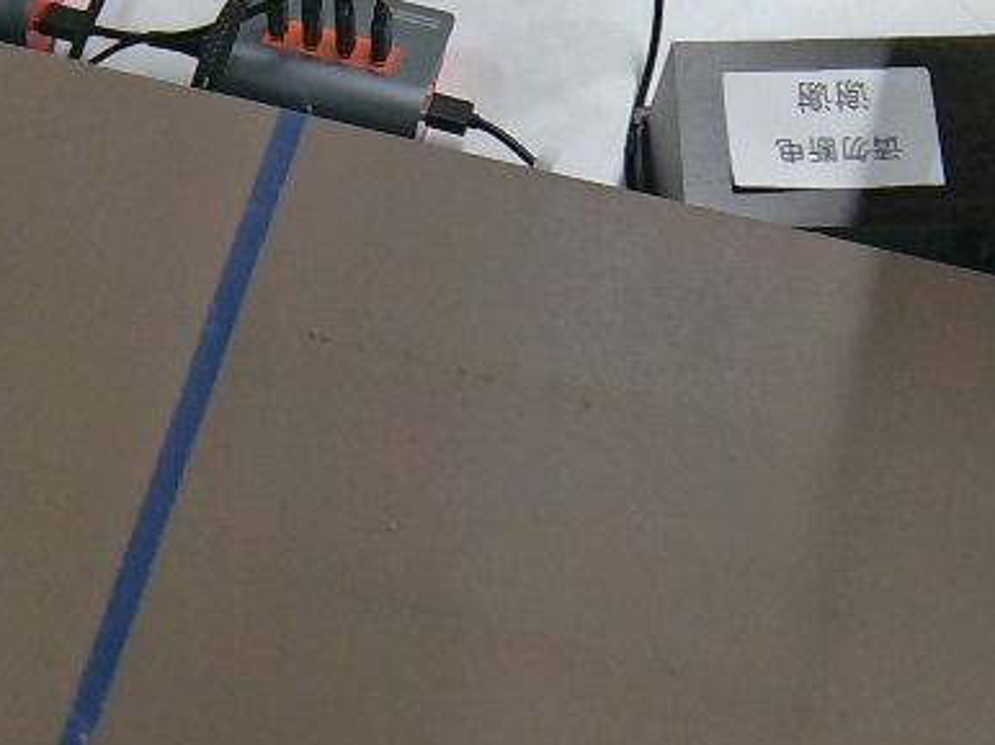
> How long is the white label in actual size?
It measures roughly 79 mm.
